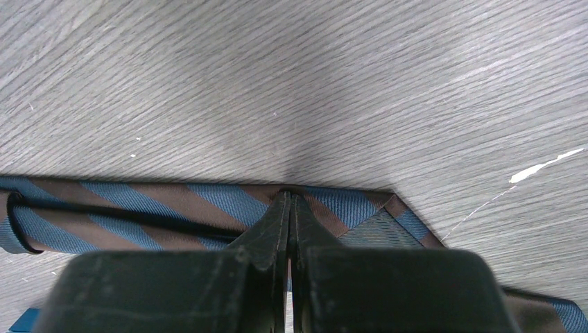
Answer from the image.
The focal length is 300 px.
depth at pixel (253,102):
12.7 centimeters
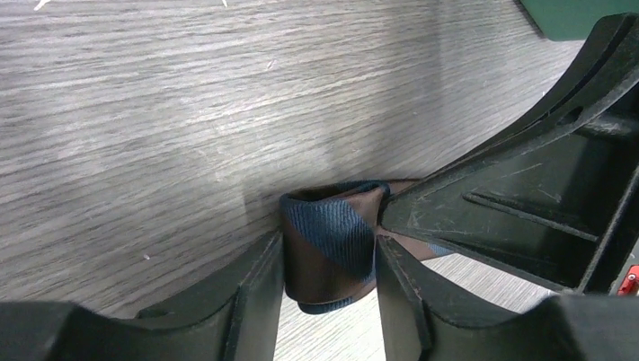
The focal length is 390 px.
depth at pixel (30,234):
10.3 centimeters
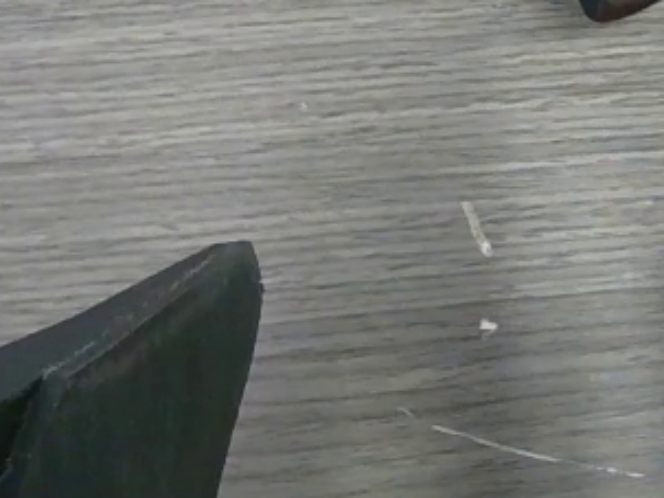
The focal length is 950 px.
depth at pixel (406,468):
16.8 centimeters
